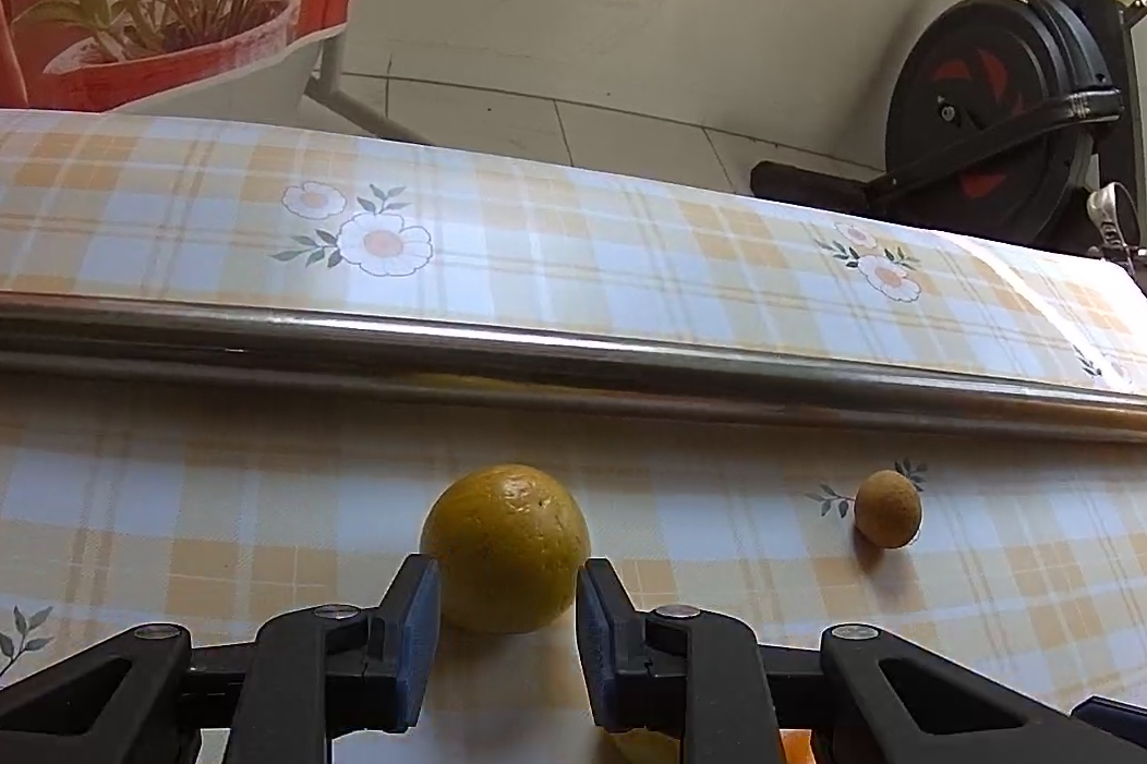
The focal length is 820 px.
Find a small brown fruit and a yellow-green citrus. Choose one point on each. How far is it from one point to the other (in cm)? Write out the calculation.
Small brown fruit: pixel (886, 506), depth: about 26.8 cm
Yellow-green citrus: pixel (506, 547), depth: about 20.1 cm
Offset across the image: about 13.7 cm
Depth offset = 26.8 - 20.1 = 6.7 cm
Straight-line distance = sqrt(offset across the image^2 + depth offset^2) = sqrt(13.7^2 + 6.7^2) = 15.3 cm
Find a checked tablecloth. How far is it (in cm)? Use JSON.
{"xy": [81, 497], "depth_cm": 21.9}
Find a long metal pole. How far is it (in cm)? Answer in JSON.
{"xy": [408, 355], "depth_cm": 25.5}
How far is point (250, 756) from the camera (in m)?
0.069
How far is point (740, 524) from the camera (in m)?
0.272
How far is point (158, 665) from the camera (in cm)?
8.5
